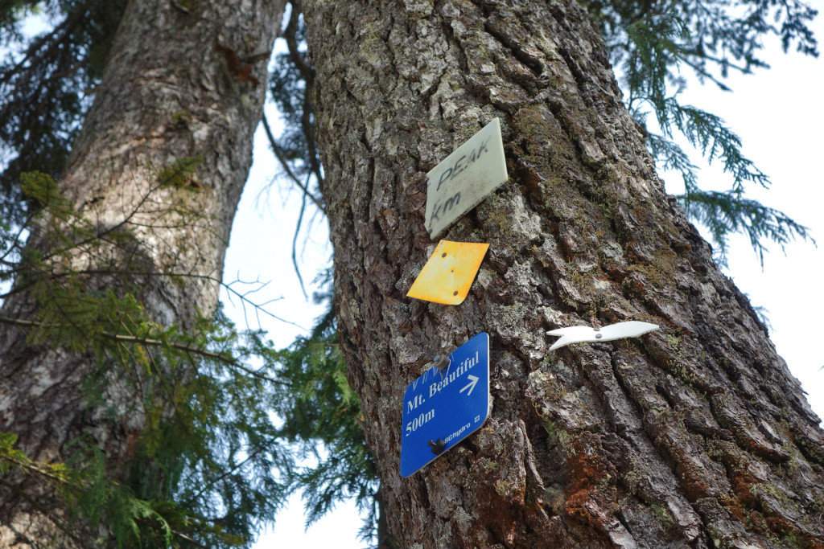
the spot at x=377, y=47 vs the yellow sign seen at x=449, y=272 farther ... the spot at x=377, y=47
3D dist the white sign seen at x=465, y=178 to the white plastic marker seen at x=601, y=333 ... 12.1 in
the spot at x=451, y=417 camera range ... 43.5 in
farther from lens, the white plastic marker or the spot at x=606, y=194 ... the spot at x=606, y=194
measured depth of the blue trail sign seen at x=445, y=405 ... 43.9 in
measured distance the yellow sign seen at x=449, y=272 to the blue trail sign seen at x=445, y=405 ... 7.1 in
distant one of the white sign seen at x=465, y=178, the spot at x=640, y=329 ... the white sign seen at x=465, y=178
